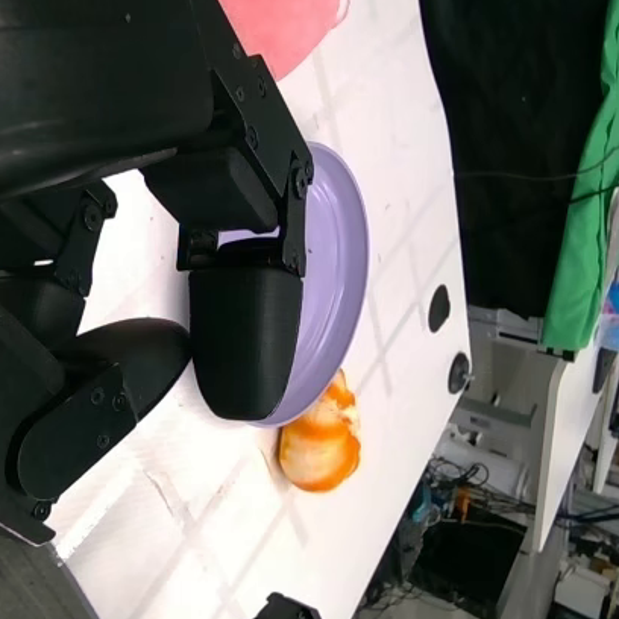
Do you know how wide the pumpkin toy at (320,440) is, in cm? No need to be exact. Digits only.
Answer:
8
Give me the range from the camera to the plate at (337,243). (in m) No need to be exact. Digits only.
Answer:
0.47
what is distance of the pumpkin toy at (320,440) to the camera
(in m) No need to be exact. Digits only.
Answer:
0.45
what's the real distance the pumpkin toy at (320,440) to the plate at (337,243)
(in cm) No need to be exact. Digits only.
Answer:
15
